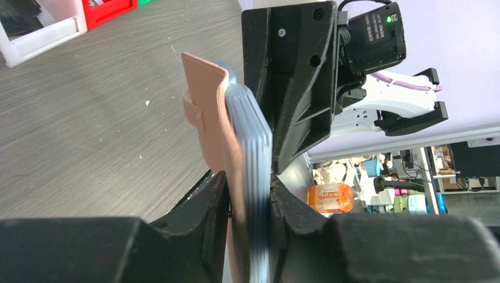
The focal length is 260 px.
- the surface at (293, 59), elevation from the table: 35.0 cm
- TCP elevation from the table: 32.8 cm
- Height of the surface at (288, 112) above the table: 34.8 cm
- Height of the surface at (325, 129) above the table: 35.1 cm
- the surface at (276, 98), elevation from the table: 33.2 cm
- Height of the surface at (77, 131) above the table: 0.0 cm
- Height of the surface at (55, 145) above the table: 0.0 cm
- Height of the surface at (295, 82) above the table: 35.3 cm
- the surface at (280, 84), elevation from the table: 33.7 cm
